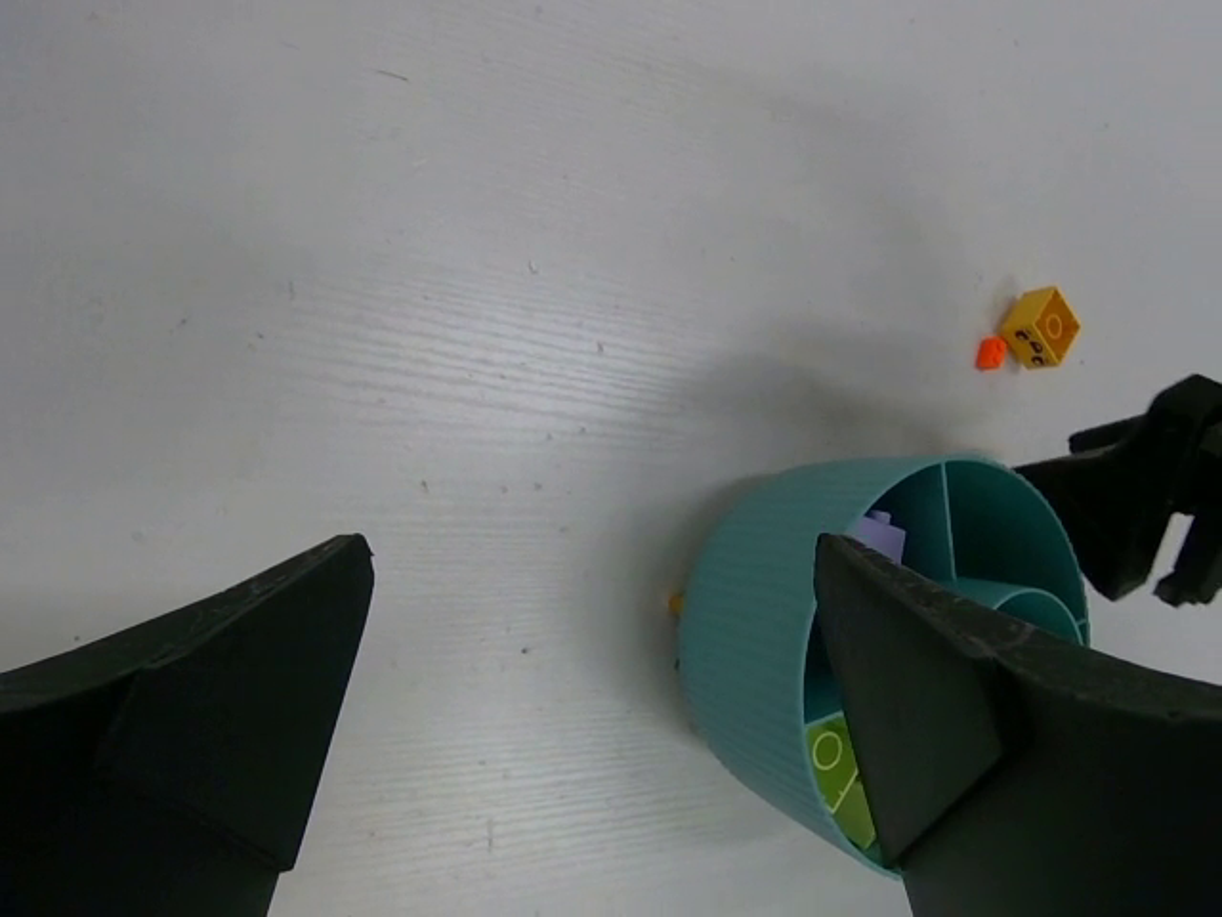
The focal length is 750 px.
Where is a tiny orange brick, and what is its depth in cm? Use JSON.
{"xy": [991, 352], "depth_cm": 40.0}
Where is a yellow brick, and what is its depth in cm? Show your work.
Pixel: (1041, 325)
Endpoints: (1006, 352), (1072, 308)
Apparent span = sqrt((1072 - 1006)^2 + (352 - 308)^2) = 79 px
Real span: about 4.2 cm
Depth = focal length * real span / apparent span = 750 * 4.2 / 79 = 39.9 cm
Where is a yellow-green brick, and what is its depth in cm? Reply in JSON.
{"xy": [835, 763], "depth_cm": 26.0}
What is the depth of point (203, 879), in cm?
9.2
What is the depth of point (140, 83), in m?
0.231
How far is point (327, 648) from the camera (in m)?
0.130
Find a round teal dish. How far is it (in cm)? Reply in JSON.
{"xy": [764, 633], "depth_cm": 24.4}
